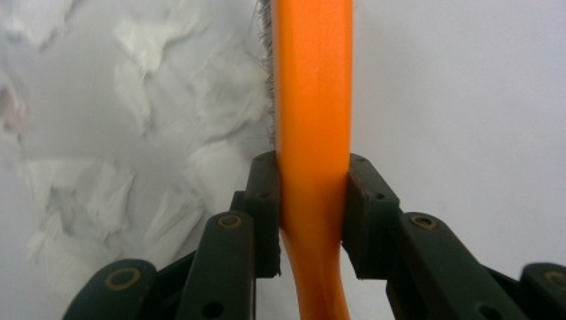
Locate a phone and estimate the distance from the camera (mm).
phone not found
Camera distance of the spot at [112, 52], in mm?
177 mm
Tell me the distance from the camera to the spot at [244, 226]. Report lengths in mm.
70 mm
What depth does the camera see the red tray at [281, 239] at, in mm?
not in this picture
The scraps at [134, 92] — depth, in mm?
174 mm
